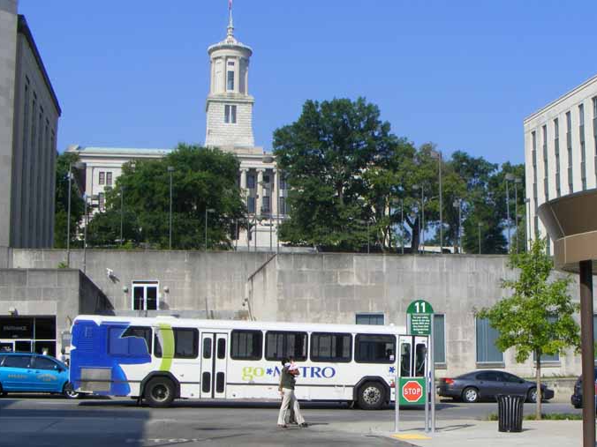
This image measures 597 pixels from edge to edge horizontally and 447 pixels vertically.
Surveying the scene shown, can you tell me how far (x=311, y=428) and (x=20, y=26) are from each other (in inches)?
1475

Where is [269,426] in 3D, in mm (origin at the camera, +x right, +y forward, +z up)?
(-716, 23014, -5066)

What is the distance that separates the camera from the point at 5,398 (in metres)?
30.9

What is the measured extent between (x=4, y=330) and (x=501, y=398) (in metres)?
26.3

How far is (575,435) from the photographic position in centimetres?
2103

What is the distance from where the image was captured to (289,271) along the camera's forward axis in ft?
139

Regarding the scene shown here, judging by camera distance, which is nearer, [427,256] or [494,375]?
[494,375]

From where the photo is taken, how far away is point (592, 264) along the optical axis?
16260mm

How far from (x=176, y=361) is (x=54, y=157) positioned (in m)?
52.6

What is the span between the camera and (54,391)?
31.6 meters

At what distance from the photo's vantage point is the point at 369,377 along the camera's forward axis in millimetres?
30176

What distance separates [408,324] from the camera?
73.5 ft

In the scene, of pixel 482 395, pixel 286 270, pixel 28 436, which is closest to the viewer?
pixel 28 436

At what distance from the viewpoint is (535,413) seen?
28.1m

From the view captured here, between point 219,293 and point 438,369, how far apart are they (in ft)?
51.2

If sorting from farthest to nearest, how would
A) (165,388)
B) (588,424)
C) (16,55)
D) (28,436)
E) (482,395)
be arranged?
(16,55) > (482,395) > (165,388) > (28,436) > (588,424)

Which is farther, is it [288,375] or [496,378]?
[496,378]

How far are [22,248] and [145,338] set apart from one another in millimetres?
29709

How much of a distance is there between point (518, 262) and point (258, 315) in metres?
22.0

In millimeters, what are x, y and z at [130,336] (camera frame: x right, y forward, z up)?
(-5293, 29021, -3557)

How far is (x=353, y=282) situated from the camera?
140 feet

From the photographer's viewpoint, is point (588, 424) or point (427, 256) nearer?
point (588, 424)

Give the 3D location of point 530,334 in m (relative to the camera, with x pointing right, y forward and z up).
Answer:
(6.66, 26.51, -3.20)
